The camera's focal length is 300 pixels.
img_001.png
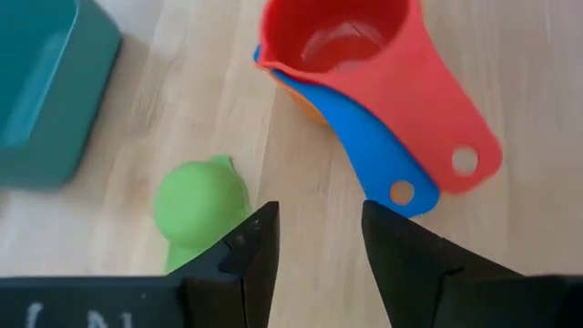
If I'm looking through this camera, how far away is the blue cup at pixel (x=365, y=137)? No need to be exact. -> 12cm
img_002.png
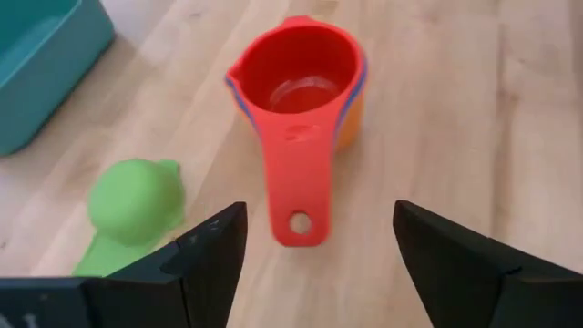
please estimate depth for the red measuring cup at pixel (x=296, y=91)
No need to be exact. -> 21cm
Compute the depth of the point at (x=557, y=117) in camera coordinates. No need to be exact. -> 19cm
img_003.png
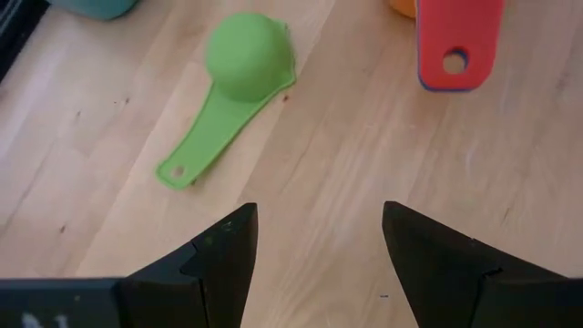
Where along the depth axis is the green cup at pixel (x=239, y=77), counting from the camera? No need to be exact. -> 19cm
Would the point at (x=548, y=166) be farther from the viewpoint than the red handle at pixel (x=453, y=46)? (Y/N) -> Y
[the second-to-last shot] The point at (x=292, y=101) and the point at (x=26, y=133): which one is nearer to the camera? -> the point at (x=292, y=101)
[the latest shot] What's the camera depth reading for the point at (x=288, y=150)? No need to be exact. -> 19cm
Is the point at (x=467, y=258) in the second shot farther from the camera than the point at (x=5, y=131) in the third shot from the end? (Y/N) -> N
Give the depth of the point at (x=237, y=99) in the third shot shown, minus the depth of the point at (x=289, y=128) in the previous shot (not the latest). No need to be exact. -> 5cm
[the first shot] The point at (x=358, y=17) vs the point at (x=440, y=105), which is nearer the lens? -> the point at (x=440, y=105)
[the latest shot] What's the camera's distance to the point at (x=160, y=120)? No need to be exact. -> 22cm
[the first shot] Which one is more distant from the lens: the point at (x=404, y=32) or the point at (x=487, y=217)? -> the point at (x=487, y=217)
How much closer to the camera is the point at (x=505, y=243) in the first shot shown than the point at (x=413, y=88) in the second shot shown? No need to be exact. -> 8cm
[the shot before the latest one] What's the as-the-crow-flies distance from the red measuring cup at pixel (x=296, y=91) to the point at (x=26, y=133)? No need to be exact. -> 24cm
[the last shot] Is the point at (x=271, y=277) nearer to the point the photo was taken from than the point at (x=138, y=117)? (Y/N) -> Y
